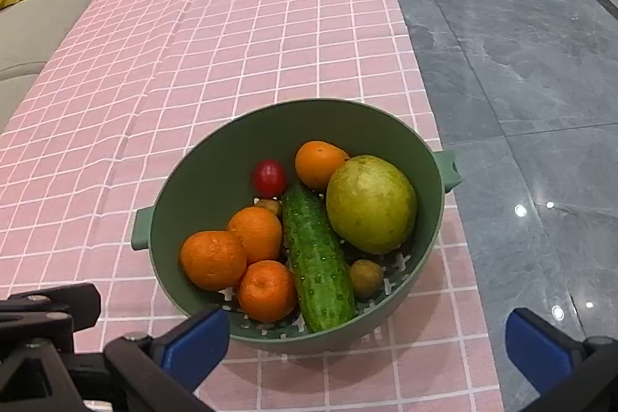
Q: What's the distance from my viewpoint to the cucumber?
1. 290 mm
2. 80 mm
3. 153 mm
4. 42 mm
A: 1.
Q: Between the red fruit at (268, 175) and the cucumber at (319, 267), what's the distance?
1. 103 mm
2. 50 mm
A: 1.
Q: 91 mm of clearance, enough for the yellow-green fruit at (370, 197)?
1. No
2. Yes
A: 2.
